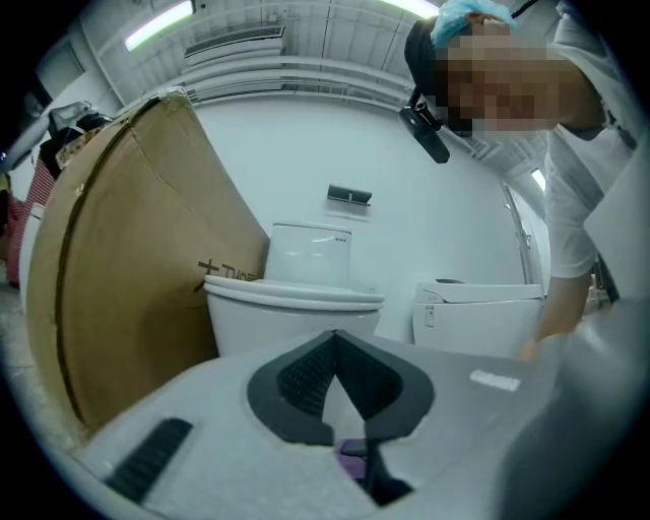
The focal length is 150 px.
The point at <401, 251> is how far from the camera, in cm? 101.3
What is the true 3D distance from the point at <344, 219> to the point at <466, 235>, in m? 1.199
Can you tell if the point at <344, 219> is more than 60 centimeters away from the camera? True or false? true
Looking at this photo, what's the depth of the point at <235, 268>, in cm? 42.3
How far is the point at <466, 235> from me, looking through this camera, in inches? 45.6
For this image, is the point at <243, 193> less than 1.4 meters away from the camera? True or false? true
